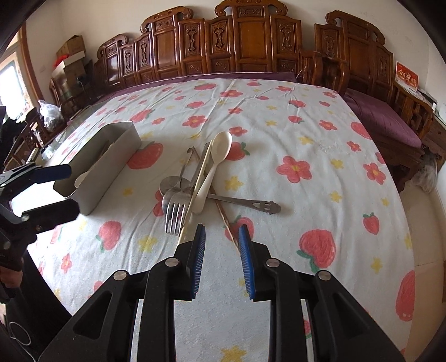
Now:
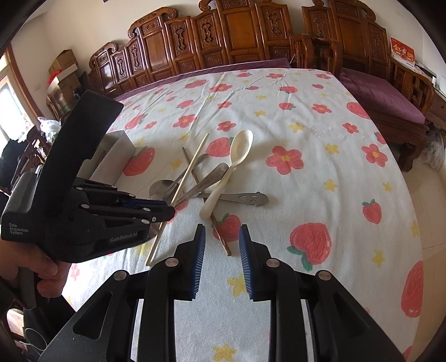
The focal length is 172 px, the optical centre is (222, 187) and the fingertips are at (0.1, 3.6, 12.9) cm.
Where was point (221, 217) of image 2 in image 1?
[233, 218]
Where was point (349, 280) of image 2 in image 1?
[351, 283]
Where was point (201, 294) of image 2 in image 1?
[211, 295]
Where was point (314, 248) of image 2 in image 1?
[321, 252]
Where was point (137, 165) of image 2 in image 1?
[143, 159]
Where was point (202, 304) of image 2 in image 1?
[212, 304]
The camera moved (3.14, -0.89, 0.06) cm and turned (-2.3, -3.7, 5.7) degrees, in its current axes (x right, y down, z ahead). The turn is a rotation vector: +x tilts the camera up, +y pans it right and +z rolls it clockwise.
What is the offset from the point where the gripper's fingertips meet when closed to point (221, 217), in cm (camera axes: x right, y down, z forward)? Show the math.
Same point in image 1: (233, 218)
Lens distortion: small
Without the rotation = (233, 218) rotated by (2.3, 3.7, -5.7) degrees = (247, 209)
Parallax in x = 247 − 221 = 26 px
Pixels from centre = 247 − 222 = 25 px
Depth = (focal length × move right − pixels from centre × move ahead) / parallax = (172 × 3.14 − 25 × 0.06) / 26 = (540.08 − 1.5) / 26 = 538.58 / 26 = 20.7 cm
Right of the camera = (x − centre x) × depth / focal length = (221 − 222) × 20.7 / 172 = -0.1 cm
Down from the camera = (y − centre y) × depth / focal length = (217 − 187) × 20.7 / 172 = 3.6 cm
Offset = (right, down, depth) − fingertips = (-0.1, 3.6, 20.7) − (0.1, 3.6, 12.9) = (-0.2, 0.0, 7.8) cm
Would the fingertips close on that exact spot? no
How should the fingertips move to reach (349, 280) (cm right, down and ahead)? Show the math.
Same point in image 1: (351, 283)
Lens distortion: too large to triangulate
Depth ≈ 12.3 cm
Right of the camera ≈ 13.4 cm
Down from the camera ≈ 9.7 cm
Offset = (right, down, depth) − fingertips = (13.4, 9.7, 12.3) − (0.1, 3.6, 12.9) = (13.3, 6.1, -0.6) cm
Would the fingertips close on that exact spot? no
